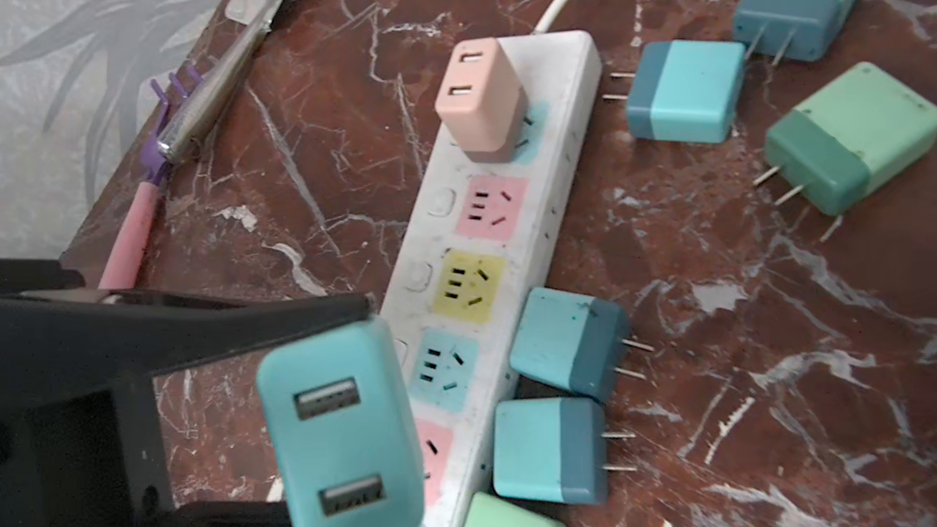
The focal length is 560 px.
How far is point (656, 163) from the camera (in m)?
0.293
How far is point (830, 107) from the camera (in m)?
0.234
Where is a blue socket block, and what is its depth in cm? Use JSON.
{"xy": [331, 390], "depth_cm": 10.7}
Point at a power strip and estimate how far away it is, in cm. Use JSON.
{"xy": [486, 213], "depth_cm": 30.0}
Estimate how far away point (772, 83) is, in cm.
27.6
